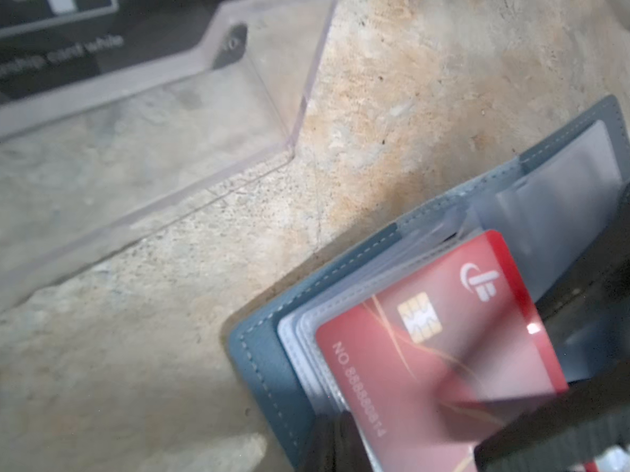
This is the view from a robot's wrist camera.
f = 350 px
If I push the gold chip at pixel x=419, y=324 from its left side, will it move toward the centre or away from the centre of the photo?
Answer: away from the centre
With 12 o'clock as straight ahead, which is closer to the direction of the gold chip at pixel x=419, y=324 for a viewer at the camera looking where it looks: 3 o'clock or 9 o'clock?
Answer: 3 o'clock
